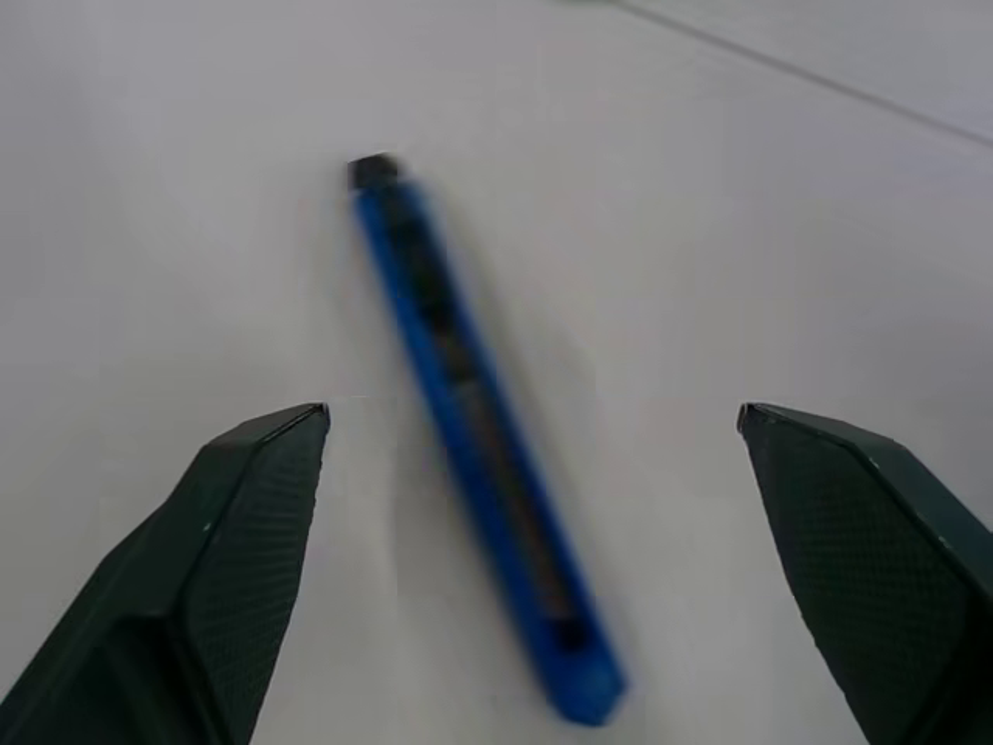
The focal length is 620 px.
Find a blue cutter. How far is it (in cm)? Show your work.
Pixel: (474, 419)
Edge pixels: (445, 456), (517, 426)
Size in pixels = sqrt((517 - 445)^2 + (456 - 426)^2) = 78 px
Physical size ≈ 1.6 cm
Depth = focal length * physical size / size in pixels = 620 * 1.6 / 78 = 12.7 cm
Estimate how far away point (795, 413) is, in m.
0.093
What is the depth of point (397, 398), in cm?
13.3
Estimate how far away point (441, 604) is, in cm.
11.7
